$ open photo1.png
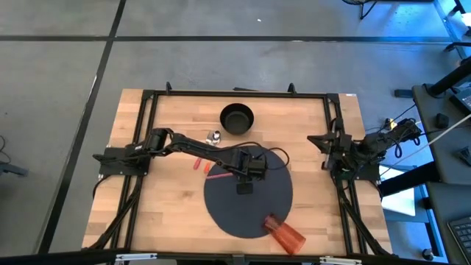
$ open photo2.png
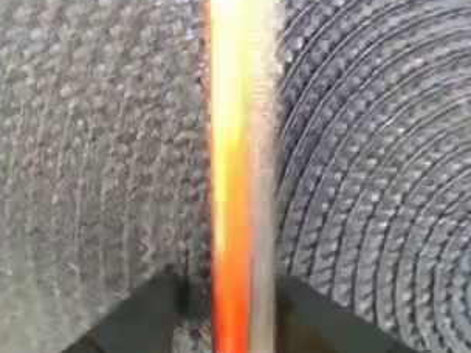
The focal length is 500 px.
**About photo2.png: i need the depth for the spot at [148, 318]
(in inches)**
3.2 inches.

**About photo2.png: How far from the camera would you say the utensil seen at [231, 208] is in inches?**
3.9 inches.

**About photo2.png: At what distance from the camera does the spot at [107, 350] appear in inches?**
2.6 inches.

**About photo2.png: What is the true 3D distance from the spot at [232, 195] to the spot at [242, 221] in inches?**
0.2 inches.

